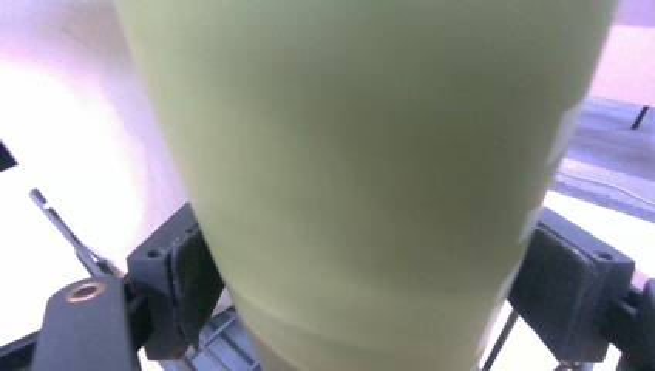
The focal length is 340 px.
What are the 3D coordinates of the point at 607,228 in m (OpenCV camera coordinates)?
(0.226, 0.034, 0.268)

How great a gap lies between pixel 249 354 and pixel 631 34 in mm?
1467

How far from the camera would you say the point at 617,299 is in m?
0.064

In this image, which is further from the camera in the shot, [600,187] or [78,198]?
[600,187]

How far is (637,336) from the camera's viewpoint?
6.0 centimetres

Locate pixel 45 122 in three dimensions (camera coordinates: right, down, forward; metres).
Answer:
(-0.083, -0.019, 0.099)

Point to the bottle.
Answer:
(363, 155)

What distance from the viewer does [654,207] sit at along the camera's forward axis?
1.186 m

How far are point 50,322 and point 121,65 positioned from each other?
0.222 ft

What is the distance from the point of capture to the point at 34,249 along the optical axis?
28.0cm

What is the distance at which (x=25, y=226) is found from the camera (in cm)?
30.3

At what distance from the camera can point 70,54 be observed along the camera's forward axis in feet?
0.283

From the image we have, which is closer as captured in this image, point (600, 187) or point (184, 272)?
point (184, 272)

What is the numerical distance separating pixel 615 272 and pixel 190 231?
0.086m

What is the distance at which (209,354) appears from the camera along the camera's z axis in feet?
0.601

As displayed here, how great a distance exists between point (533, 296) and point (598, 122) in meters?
2.092

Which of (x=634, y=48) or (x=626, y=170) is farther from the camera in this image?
(x=626, y=170)

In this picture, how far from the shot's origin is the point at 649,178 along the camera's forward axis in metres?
1.311
